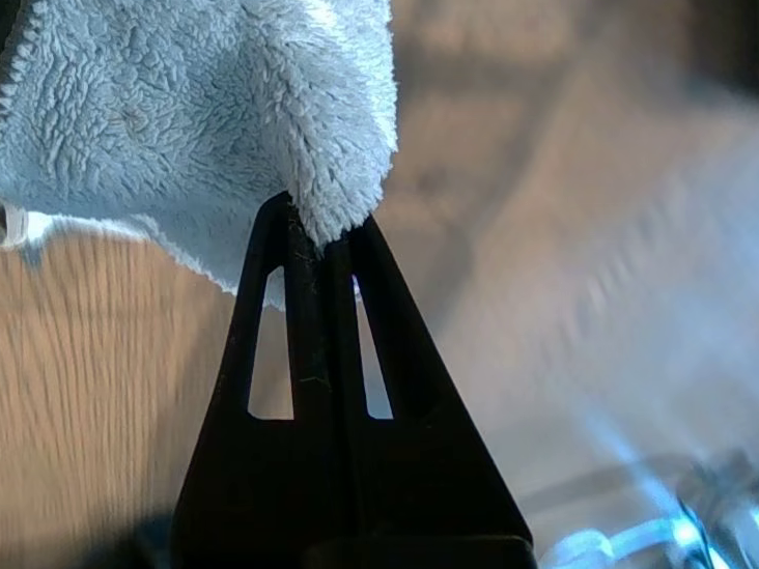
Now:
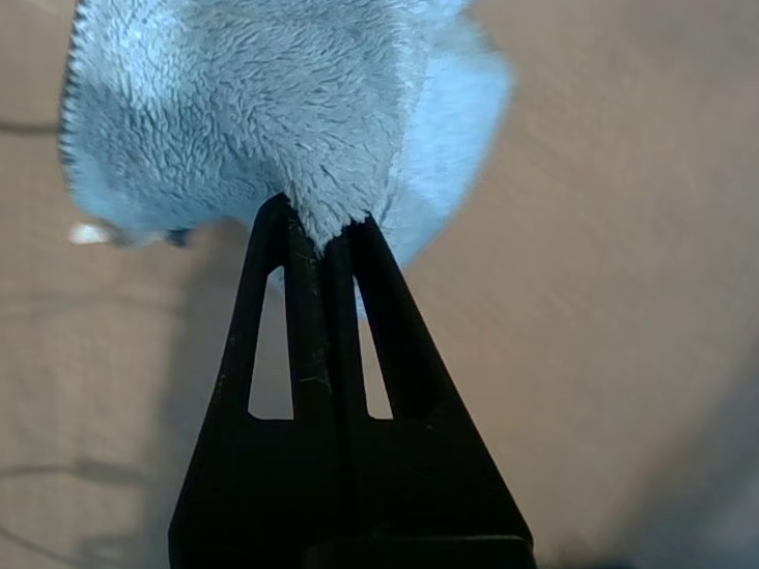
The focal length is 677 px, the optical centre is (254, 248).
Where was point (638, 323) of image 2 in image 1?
[31, 297]
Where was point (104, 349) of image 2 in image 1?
out of view
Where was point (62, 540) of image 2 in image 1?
out of view
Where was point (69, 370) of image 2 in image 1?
out of view
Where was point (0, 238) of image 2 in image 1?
out of view
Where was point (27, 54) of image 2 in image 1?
out of view
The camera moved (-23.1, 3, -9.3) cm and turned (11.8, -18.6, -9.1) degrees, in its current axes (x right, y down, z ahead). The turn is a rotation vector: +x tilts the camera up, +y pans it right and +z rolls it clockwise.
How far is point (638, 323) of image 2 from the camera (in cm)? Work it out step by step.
In image 1: (31, 297)
Lens distortion: small
Corrected for the turn = (31, 297) rotated by (-11.8, 18.6, 9.1) degrees = (239, 417)
Parallax in x = 239 - 638 = -399 px
Pixels from centre = 239 - 254 = -15 px
Depth = (focal length * move right - pixels from centre * move ahead) / parallax = (677 * (-23.1) - (-15) * (-9.3)) / (-399) = (-15638.7 - 139.5) / (-399) = -15778.2 / (-399) = 39.5 cm
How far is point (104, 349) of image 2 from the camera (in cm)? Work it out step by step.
In image 1: out of view, so can't triangulate
Estimated depth: about 38.8 cm
